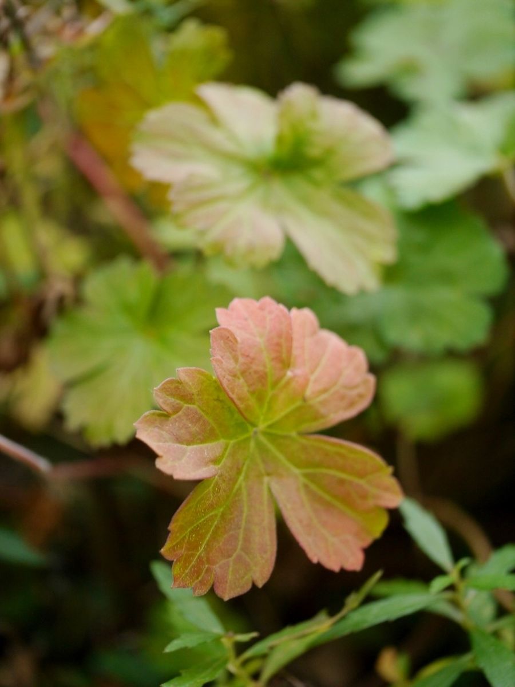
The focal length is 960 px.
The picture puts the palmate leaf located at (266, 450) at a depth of 0.202 metres.
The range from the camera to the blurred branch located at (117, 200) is 0.318 metres.
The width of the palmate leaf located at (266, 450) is 0.058 metres.
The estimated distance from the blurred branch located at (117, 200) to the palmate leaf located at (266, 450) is 0.144 metres.
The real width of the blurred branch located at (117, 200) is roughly 0.007 metres.
